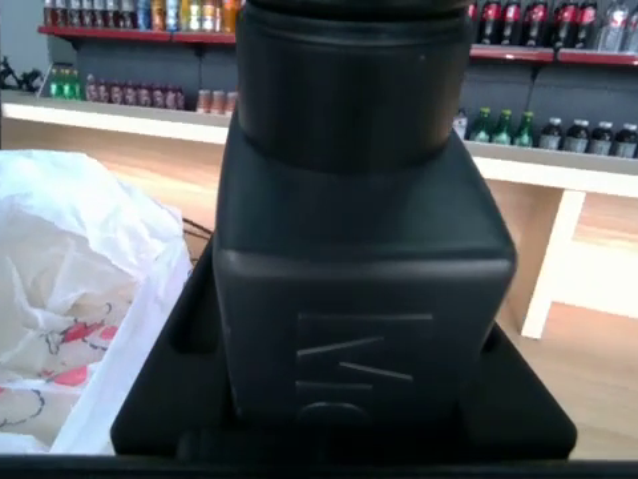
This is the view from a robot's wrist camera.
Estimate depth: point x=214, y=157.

22.4 in

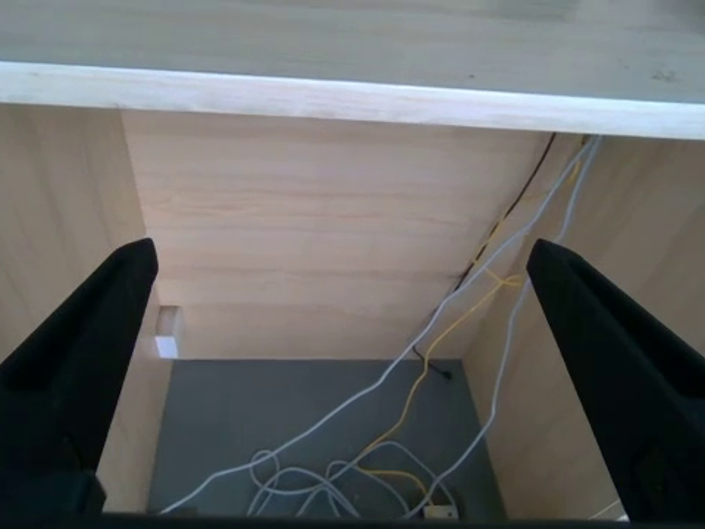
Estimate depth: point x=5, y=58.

7.0 in

